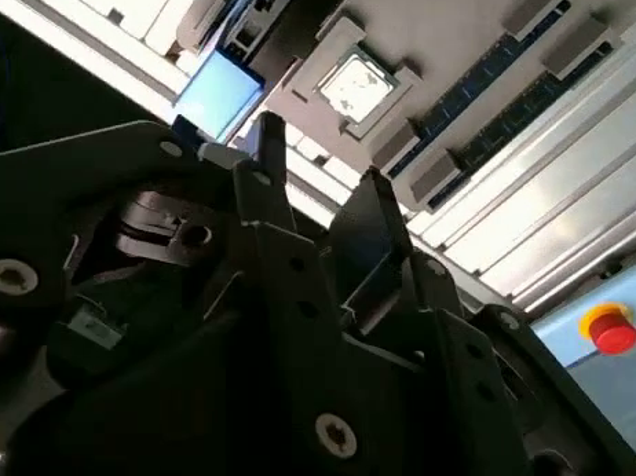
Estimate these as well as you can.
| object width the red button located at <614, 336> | 3.2 centimetres |
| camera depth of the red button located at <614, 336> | 38.8 centimetres |
